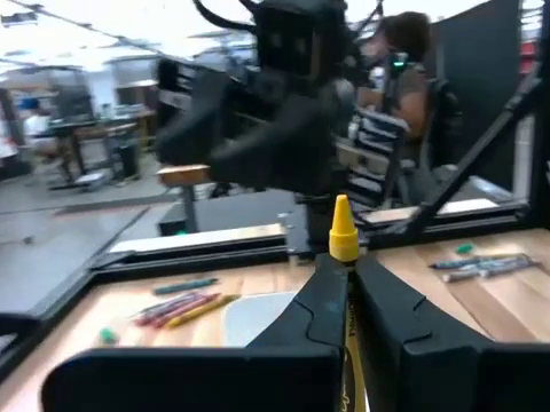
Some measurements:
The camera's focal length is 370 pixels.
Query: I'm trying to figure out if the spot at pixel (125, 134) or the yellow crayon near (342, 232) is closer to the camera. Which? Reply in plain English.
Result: The yellow crayon near (342, 232), it seems.
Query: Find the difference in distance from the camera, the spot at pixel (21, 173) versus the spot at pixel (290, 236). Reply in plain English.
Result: Roughly 4.57m.
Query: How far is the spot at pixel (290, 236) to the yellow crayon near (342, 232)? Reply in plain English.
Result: 0.53m
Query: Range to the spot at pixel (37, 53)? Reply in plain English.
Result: Approximately 4.87m.
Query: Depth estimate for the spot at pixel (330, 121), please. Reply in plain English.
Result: Roughly 0.22m from the viewpoint.
